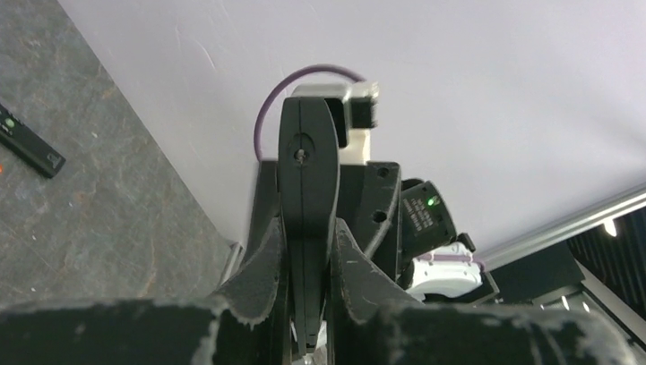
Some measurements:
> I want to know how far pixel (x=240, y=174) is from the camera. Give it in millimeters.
around 792 mm
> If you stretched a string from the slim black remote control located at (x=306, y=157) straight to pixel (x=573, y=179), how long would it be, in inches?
around 35.1 in
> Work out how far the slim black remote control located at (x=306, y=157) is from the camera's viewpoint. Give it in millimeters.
around 99 mm
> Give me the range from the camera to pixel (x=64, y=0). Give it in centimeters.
around 64.9 cm
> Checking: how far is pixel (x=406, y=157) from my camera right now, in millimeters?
around 792 mm
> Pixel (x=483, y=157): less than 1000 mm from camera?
yep
